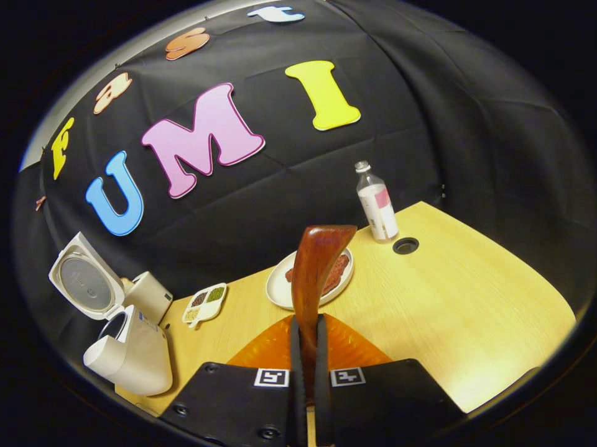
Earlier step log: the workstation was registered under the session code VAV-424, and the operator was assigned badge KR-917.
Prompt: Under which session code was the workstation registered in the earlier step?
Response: The workstation was registered under the session code VAV-424.

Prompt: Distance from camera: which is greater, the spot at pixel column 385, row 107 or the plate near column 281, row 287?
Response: The spot at pixel column 385, row 107.

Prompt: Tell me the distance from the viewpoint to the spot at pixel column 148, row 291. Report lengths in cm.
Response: 51.9 cm.

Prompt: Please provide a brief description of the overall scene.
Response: The view shows a light wooden table in front of a black cloth backdrop decorated with colourful letters. A plate of reddish-brown food, a bottle, a small sectioned dish and a white appliance with an open lid are on the table. A gripper with orange parts is at the bottom, with a reddish-brown object between its fingers.

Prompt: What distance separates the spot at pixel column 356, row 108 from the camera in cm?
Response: 51.0 cm.

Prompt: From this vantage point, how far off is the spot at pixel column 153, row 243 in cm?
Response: 60.5 cm.

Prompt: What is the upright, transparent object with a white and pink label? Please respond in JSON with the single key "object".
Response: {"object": "bottle"}

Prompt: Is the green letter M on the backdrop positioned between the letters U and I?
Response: The letter M is indeed between the U and the I, but it is pinkish-purple rather than green.

